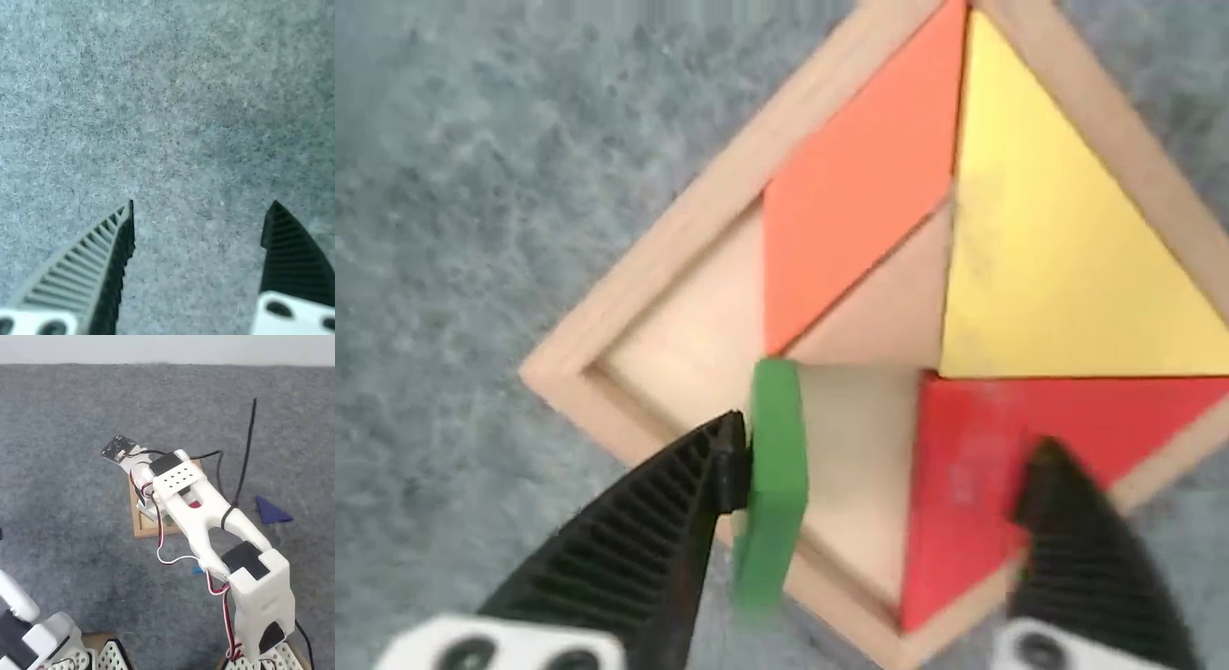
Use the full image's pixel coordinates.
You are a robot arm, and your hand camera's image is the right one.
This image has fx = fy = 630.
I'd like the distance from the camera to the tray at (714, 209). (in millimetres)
120 millimetres.
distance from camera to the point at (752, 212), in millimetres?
123 millimetres.
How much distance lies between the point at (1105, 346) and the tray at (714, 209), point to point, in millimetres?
84 millimetres.
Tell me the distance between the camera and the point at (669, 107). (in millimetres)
122 millimetres.
